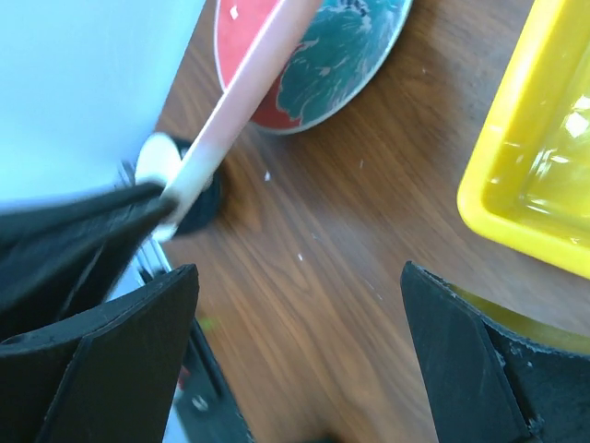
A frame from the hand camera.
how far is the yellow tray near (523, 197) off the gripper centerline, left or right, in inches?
5.0in right.
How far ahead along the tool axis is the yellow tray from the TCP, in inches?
Approx. 2.5in.
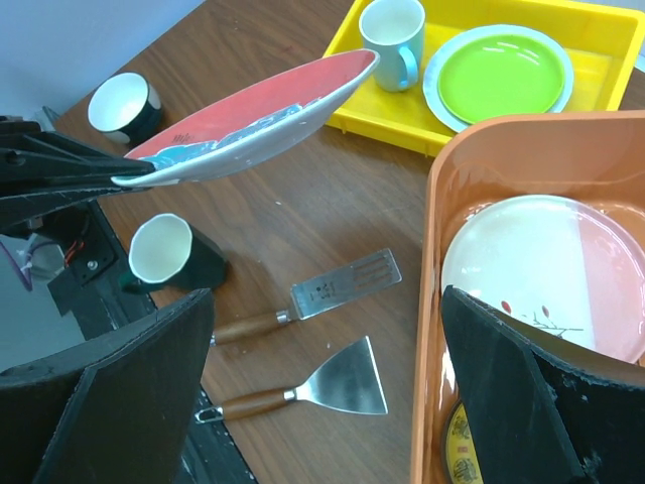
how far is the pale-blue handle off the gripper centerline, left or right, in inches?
3.7in right.
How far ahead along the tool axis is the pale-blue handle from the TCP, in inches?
Approx. 16.1in.
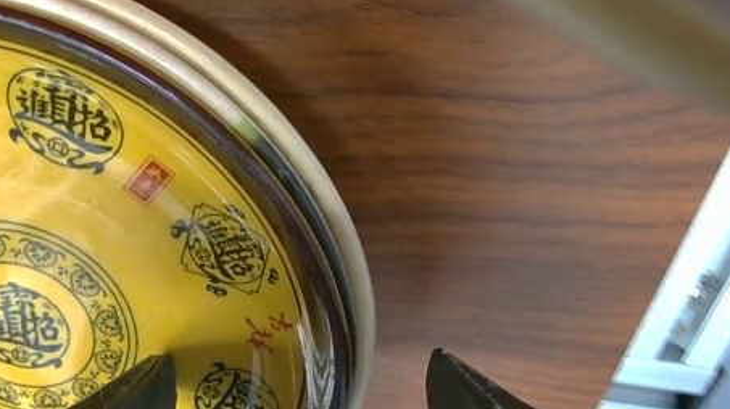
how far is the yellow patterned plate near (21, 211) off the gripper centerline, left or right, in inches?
2.2in left.
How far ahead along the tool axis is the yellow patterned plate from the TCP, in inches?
Approx. 0.5in.
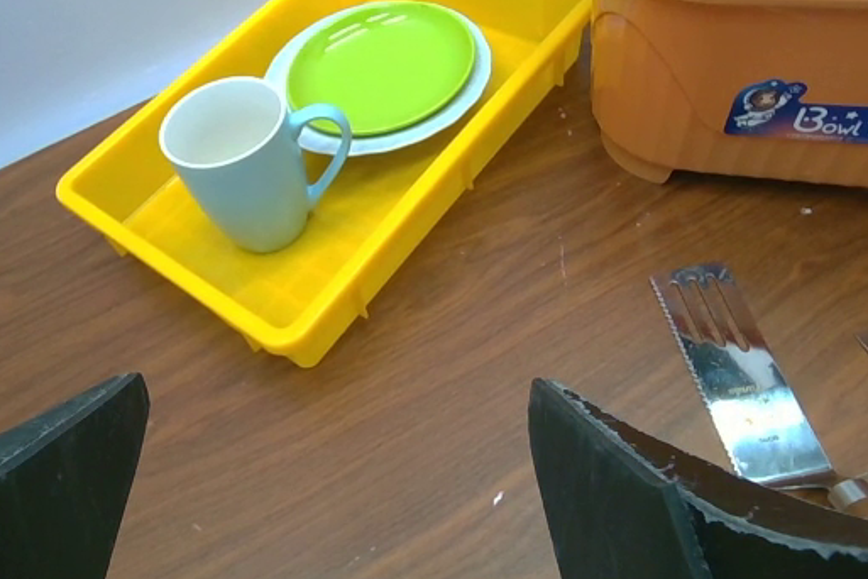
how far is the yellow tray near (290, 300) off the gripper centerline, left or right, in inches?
1.8in left.
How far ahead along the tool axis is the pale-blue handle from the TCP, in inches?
Approx. 10.8in.
